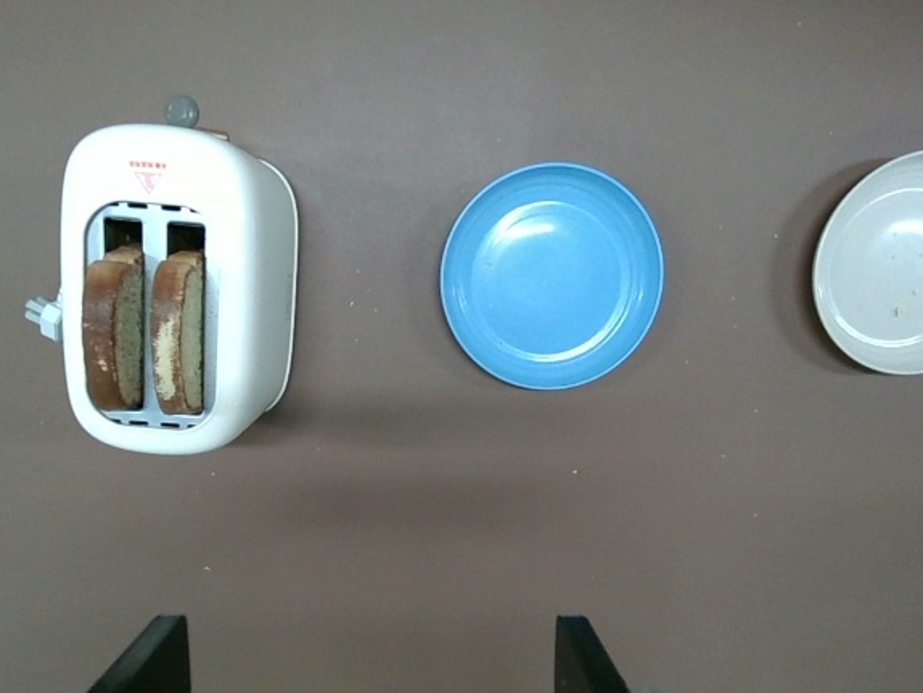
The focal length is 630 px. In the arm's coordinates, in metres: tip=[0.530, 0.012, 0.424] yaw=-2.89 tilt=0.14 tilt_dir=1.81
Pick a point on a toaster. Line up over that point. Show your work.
Toaster: pixel (256, 290)
Going straight down, the gripper lands at: (402, 353)
Error right in the picture ≈ -0.095 m
Error up in the picture ≈ 0.071 m
Picture right, in the arm's axes = (cos(yaw), sin(yaw)) = (cos(-2.89), sin(-2.89)) = (-0.969, -0.249)
Picture up, in the arm's axes = (-sin(yaw), cos(yaw)) = (0.249, -0.969)
Move = error right × picture right + error up × picture up = -0.095 × (-0.969, -0.249) + 0.071 × (0.249, -0.969) = (0.110, -0.045) m
Goal = tip + move = (0.530, 0.012) + (0.110, -0.045) = (0.640, -0.033) m
Length of the move = √(0.110² + (-0.045)²) = 0.119 m
Lined up to begin with (within 0.02 m)? 0.119 ≥ 0.02, so no
